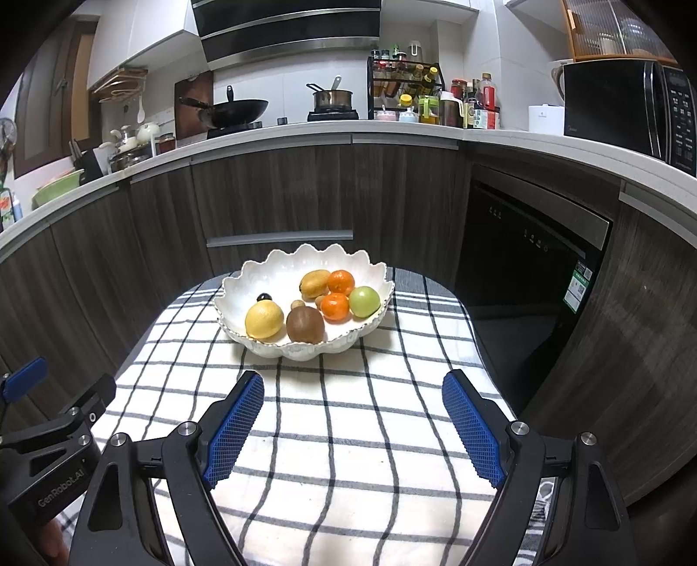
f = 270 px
In camera coordinates, pixel (238, 114) has a depth of 83.5 centimeters.
In camera coordinates, pixel (159, 151) has a depth of 103.4 centimeters.
In camera coordinates, pixel (140, 278) has a depth of 95.2 centimeters.
In camera coordinates, pixel (141, 260) has a depth of 95.1 centimeters.
In camera coordinates, pixel (436, 419) has a depth of 28.1 centimeters.
In camera coordinates, pixel (172, 116) has a depth of 103.1 centimeters.
From the lens, pixel (519, 303) is about 56.4 centimeters away.
Taking depth into account, pixel (141, 260) and pixel (519, 303) are 144.6 centimeters apart.
